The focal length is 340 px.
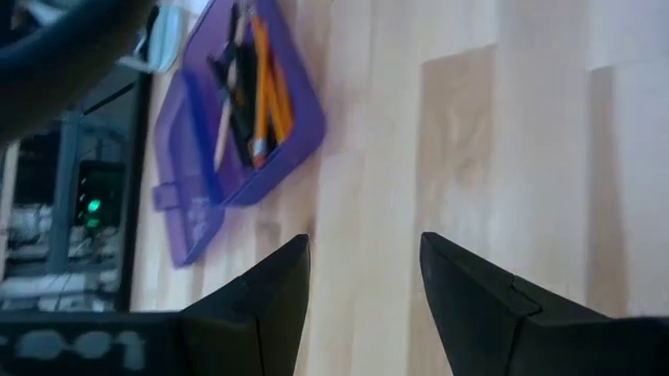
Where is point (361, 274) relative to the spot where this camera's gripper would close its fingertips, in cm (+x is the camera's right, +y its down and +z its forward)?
(0.8, 4.1, 13.5)

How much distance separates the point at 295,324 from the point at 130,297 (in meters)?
0.569

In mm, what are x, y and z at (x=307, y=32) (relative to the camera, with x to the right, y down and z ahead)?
(-26, -142, 304)

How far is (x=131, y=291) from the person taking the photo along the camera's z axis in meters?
0.538

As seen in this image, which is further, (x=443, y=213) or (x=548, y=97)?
(x=443, y=213)

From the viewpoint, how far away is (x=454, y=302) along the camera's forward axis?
3.23 inches

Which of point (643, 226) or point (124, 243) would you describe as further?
point (124, 243)

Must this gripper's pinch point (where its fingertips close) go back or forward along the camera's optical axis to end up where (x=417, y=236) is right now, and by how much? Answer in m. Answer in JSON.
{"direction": "forward", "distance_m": 0.108}

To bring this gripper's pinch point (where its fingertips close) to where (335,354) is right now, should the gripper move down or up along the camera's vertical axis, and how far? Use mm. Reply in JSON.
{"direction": "down", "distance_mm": 105}

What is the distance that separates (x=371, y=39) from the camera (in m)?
0.255

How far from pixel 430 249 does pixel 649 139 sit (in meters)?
0.129

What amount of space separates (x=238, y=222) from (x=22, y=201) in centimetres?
293.3

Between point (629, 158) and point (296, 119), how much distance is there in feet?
0.631

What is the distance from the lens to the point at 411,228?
221 mm

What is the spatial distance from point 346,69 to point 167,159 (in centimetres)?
32.4

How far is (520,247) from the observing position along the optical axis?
17.8 centimetres

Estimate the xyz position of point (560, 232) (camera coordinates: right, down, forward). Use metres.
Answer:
(0.111, 0.021, 0.166)

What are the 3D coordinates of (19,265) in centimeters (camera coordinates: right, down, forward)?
(-229.6, 54.4, 242.7)

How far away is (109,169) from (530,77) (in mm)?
3074

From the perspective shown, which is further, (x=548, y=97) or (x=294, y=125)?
(x=294, y=125)

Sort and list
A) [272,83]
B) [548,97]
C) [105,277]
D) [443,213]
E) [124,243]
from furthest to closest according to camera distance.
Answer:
[105,277]
[124,243]
[272,83]
[443,213]
[548,97]

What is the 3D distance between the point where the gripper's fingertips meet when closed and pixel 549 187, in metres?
0.117

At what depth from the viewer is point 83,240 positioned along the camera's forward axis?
2.747m

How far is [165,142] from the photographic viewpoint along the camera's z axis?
0.480 metres

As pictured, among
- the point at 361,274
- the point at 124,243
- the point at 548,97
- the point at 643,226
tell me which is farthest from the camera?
the point at 124,243

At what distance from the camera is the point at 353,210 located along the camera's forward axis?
0.830ft

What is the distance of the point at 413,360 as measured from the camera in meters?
0.212
